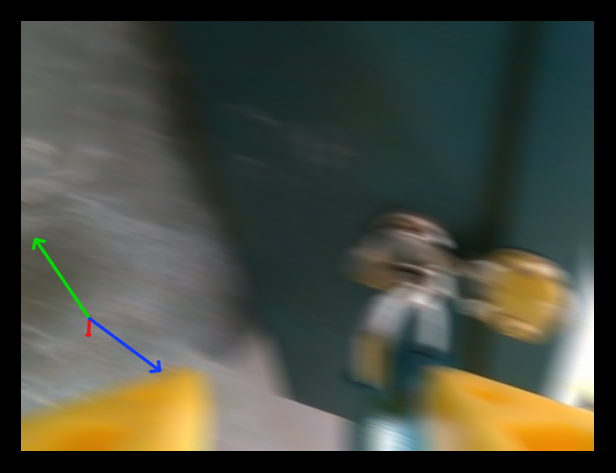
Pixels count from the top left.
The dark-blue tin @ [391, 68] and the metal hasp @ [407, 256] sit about 3.5cm from each other.
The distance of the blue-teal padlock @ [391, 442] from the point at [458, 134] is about 5.9cm.
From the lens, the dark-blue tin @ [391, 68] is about 8.1cm away.
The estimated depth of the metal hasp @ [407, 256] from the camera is 9.6cm.
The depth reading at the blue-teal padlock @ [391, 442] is 9.7cm.
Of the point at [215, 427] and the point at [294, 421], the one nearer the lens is the point at [215, 427].
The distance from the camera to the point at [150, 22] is 9.9cm.
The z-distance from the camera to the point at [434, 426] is 9.0cm.
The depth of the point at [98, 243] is 10.4cm.
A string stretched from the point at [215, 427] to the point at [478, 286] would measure 10.4cm.
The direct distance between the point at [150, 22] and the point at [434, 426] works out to 9.5cm.
